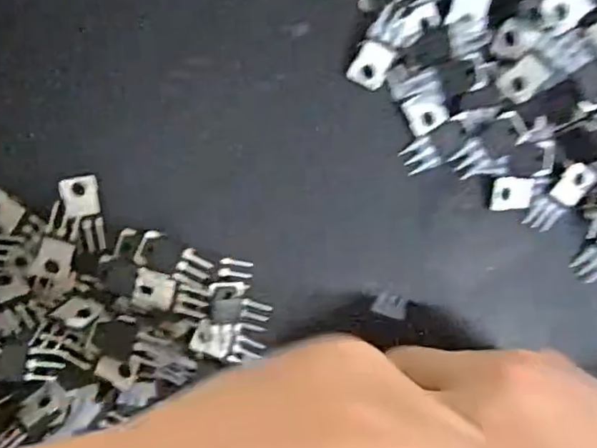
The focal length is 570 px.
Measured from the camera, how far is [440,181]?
286 millimetres

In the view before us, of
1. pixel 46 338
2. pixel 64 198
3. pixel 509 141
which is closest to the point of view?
pixel 46 338

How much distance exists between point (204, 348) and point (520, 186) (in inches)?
6.62

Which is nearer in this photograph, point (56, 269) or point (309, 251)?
point (56, 269)

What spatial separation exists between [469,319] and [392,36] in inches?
5.47

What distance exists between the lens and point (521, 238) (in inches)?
11.60

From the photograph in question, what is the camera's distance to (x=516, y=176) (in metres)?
0.287

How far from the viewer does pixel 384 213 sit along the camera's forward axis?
286 millimetres

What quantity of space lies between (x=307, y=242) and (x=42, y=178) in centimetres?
12.7

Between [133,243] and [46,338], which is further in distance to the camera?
[133,243]

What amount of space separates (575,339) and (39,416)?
0.262 metres

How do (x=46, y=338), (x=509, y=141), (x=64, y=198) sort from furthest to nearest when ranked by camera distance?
(x=509, y=141) → (x=64, y=198) → (x=46, y=338)

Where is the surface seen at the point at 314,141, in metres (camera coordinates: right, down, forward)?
(0.006, -0.038, 0.284)

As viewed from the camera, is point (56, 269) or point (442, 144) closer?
point (56, 269)

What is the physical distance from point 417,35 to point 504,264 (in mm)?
117

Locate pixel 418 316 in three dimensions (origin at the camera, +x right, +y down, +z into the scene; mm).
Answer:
(57, 47, 284)

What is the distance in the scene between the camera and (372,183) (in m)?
0.286

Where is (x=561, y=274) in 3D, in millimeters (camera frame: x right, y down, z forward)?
(129, 27, 297)

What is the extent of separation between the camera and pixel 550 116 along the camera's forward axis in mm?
282

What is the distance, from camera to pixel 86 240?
0.842ft

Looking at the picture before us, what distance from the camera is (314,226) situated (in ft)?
0.931

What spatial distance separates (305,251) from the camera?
0.927 ft

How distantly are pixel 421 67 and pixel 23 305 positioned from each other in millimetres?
208
